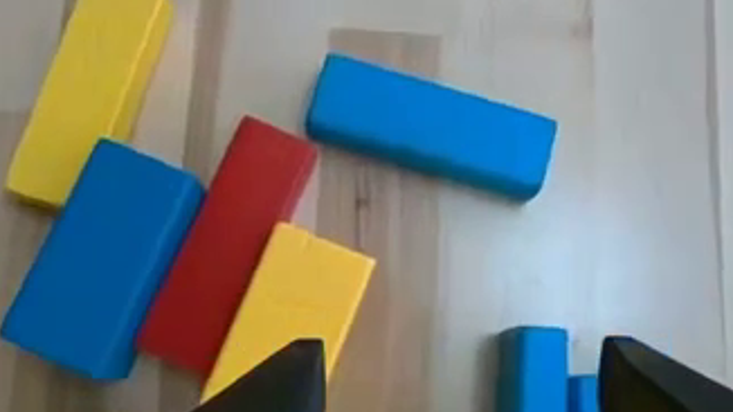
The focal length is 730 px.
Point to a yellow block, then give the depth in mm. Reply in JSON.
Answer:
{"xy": [284, 316], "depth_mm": 195}

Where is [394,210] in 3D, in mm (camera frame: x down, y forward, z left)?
(2, 233, -9)

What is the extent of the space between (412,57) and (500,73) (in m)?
0.030

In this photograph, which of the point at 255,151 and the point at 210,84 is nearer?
the point at 255,151

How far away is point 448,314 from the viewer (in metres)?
0.226

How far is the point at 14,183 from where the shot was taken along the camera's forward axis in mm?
214

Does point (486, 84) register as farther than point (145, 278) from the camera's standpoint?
Yes

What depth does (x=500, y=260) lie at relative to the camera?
231 mm

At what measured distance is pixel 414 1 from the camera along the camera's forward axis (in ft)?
0.818

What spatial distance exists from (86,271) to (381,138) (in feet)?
0.301

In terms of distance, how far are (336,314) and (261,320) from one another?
0.020 m

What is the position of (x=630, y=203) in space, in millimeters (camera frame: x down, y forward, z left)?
(-1, 237, -87)

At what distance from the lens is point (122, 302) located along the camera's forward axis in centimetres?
19.5

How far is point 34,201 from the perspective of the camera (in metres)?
0.217

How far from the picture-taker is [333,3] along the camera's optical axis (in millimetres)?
248

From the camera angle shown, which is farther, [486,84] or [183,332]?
[486,84]

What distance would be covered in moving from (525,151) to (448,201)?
29mm

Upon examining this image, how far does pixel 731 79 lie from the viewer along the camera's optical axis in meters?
0.248
